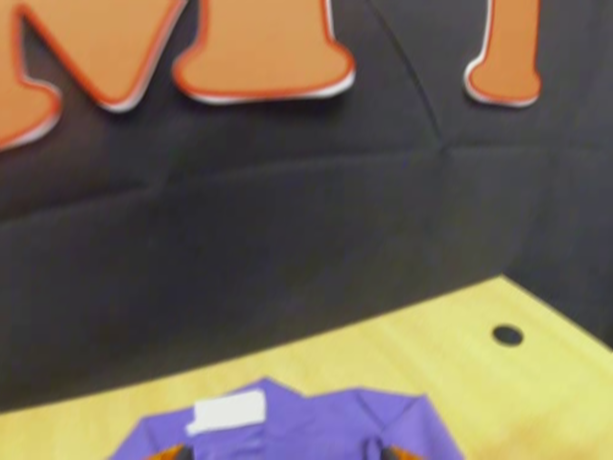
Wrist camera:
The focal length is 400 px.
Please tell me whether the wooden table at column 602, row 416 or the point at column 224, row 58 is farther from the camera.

the wooden table at column 602, row 416

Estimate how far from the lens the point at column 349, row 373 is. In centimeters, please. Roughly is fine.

approximately 51 cm

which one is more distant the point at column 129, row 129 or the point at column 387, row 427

the point at column 387, row 427

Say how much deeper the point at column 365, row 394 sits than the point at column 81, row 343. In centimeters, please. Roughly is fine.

approximately 7 cm

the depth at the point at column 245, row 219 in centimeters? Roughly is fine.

approximately 40 cm

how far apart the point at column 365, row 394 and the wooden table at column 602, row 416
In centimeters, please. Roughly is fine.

approximately 36 cm

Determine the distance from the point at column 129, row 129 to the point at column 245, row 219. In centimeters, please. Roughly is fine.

approximately 16 cm

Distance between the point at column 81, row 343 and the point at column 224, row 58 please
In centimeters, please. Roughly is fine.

approximately 38 cm

